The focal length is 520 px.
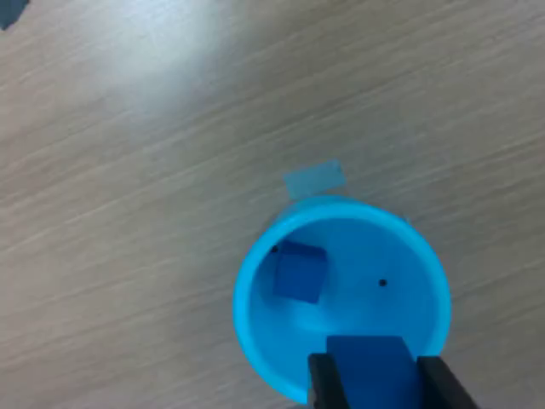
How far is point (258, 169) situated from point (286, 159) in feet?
0.057

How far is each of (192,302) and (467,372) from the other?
17.5 cm

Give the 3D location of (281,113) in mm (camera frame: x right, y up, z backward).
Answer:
(6, 53, -296)

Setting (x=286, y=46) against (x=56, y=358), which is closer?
(x=286, y=46)

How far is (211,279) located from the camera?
315 millimetres

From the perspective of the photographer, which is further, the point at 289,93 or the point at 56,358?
the point at 56,358

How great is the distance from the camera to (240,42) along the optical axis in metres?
0.289

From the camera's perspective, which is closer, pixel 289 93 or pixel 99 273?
pixel 289 93

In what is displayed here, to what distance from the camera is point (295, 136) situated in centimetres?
29.8

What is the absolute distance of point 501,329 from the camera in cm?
31.7

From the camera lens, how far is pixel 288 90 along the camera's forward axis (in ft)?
0.962

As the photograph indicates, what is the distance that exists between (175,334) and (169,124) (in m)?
0.128

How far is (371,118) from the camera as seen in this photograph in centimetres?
29.5

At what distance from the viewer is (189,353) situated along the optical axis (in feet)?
1.065

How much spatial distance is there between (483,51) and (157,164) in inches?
7.57

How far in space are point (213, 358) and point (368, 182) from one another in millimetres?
144

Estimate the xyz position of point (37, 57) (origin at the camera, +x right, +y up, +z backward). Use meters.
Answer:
(-0.131, 0.083, -0.293)

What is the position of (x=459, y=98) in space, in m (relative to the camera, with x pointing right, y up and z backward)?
(0.105, 0.060, -0.292)

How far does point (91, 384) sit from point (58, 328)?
0.042 metres

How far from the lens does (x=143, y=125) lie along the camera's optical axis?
0.980 feet

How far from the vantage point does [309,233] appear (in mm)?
298
